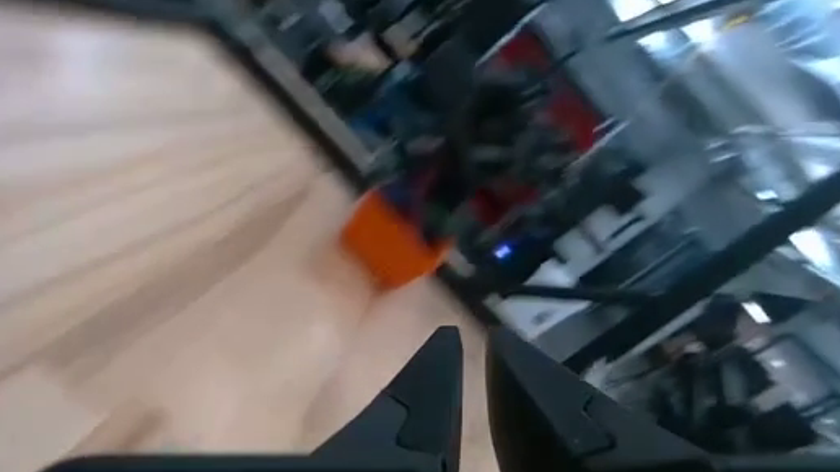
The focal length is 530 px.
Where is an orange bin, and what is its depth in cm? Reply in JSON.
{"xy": [381, 238], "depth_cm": 58.7}
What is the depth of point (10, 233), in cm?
27.8
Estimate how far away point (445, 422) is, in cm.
6.7
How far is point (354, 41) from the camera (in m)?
2.154
